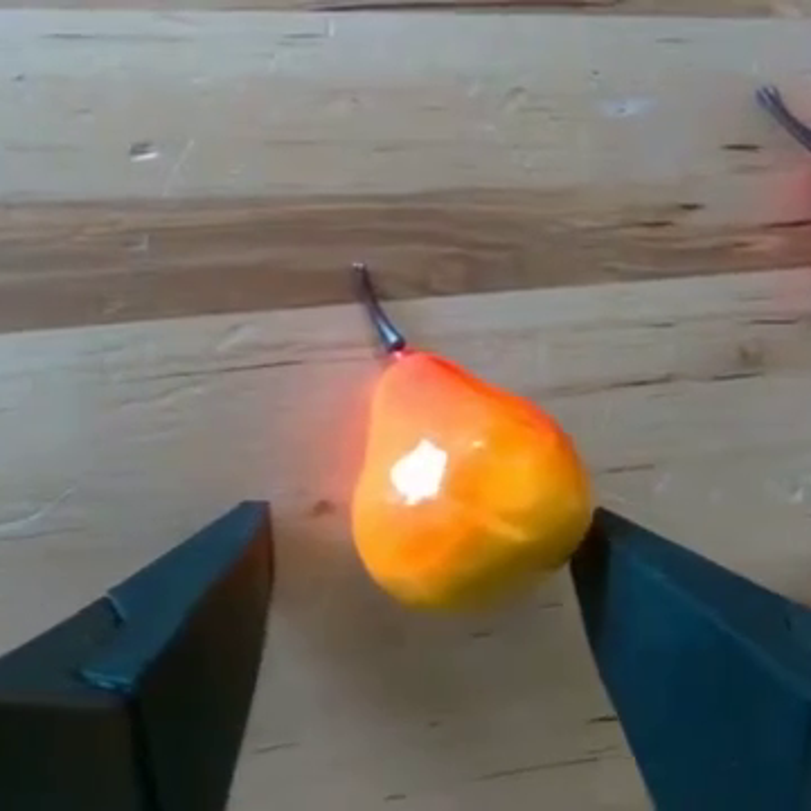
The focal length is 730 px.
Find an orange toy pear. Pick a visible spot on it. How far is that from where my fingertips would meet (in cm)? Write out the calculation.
Where the fingertips would meet: at (419, 539), depth ≈ 11.0 cm
Orange toy pear: at (474, 487), depth ≈ 8.7 cm
Forward = object depth - fingertip depth = 8.7 - 11.0 = -2.3 cm
Right of the fingertips ≈ 0.4 cm
Down from the fingertips ≈ -1.0 cm
Distance = √(forward² + right² + down²) = √((-2.3)² + 0.4² + (-1.0)²) = 2.5 cm
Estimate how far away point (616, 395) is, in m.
0.121
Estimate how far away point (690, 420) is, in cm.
12.4
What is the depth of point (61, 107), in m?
0.099
